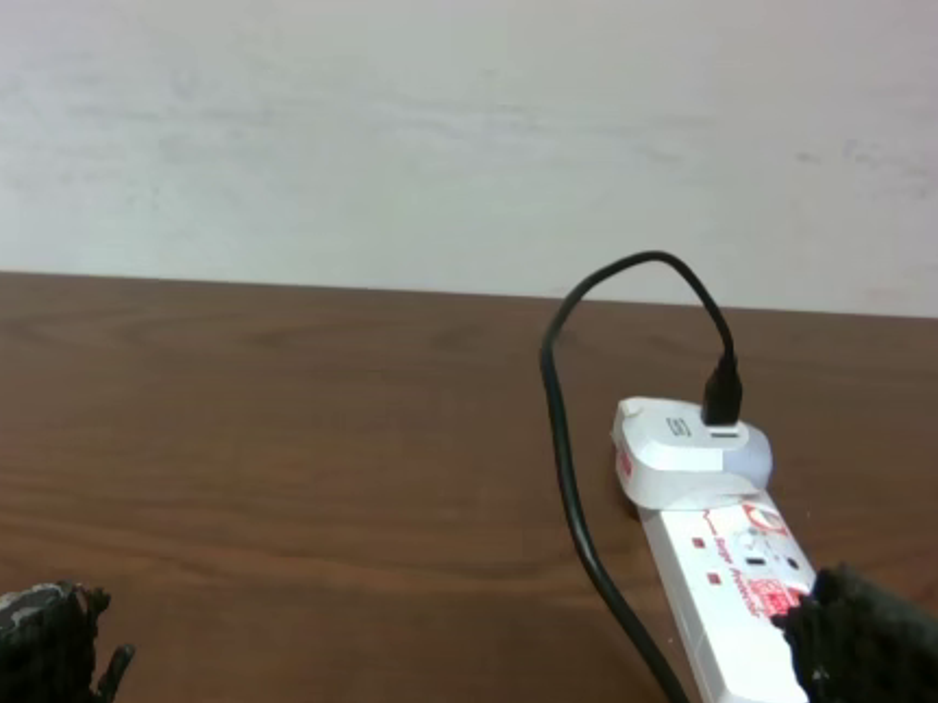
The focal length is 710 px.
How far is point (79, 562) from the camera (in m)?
0.33
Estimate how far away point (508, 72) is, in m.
0.54
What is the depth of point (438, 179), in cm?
57.7
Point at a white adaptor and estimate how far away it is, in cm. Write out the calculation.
Pixel: (690, 466)
Edge pixels: (666, 587), (793, 539)
Span in pixels = √((793 − 666)² + (587 − 539)²) = 136 px
True span ≈ 6.4 cm
Depth = focal length × true span / span in pixels = 710 × 6.4 / 136 = 33.4 cm
